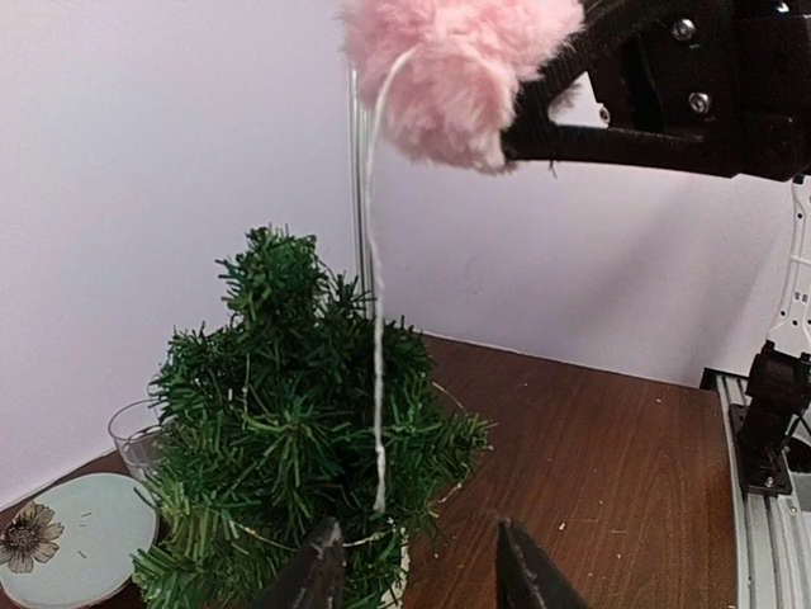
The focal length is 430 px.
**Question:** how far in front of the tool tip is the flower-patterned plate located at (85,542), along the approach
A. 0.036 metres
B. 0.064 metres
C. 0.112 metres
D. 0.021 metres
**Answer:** C.

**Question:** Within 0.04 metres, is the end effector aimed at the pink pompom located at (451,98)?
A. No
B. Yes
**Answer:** A.

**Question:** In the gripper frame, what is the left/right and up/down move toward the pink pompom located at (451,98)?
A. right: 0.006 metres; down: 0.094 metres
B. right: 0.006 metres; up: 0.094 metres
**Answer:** B.

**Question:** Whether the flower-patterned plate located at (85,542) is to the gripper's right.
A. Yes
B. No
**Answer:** B.

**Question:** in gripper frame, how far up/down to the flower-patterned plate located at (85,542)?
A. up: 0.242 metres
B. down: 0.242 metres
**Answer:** B.

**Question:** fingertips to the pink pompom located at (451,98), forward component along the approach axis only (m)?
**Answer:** 0.024 metres

